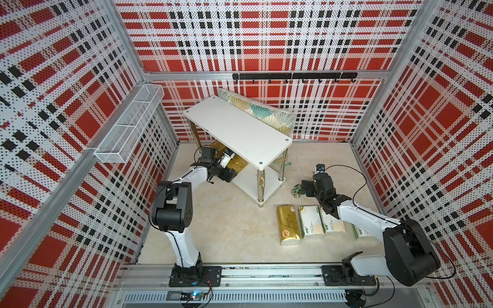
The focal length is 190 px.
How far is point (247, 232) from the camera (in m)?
0.870
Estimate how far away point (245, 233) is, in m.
0.867
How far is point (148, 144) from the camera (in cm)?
97.8
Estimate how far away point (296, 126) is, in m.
1.230
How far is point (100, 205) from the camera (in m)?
0.680
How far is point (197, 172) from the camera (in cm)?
66.1
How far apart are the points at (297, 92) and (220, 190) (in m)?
0.674
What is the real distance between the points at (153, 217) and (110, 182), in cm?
36.2
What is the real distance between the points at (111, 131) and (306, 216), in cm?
85.7
